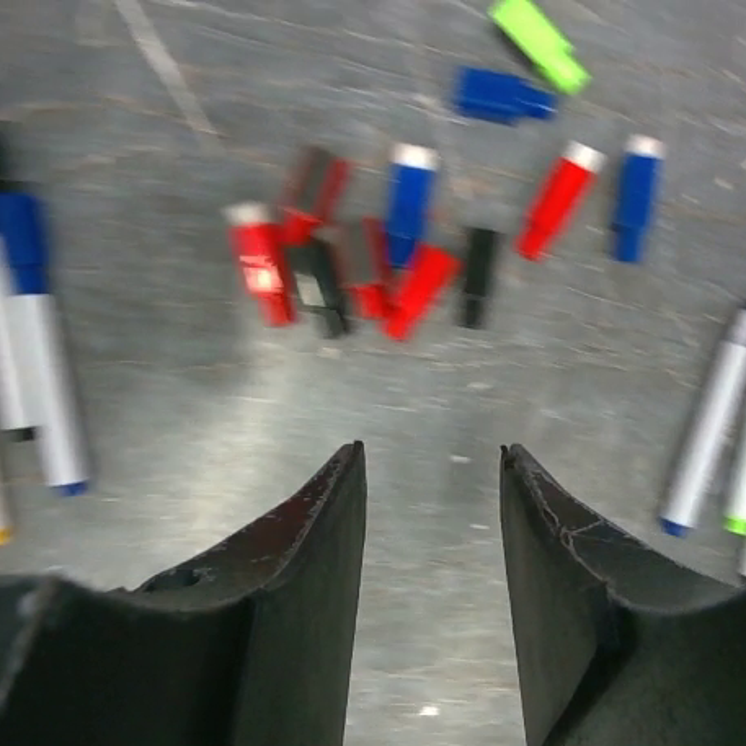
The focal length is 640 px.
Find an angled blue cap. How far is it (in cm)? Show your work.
Pixel: (13, 213)
Opposite edges: (7, 193), (36, 293)
Apparent span = sqrt((36 - 7)**2 + (293 - 193)**2) = 104 px
Actual span ~ 3.4 cm
Depth = focal length * actual span / apparent span = 640 * 3.4 / 104 = 20.9 cm
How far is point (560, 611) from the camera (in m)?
0.079
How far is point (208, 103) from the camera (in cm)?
21.9
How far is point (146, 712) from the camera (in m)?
0.044
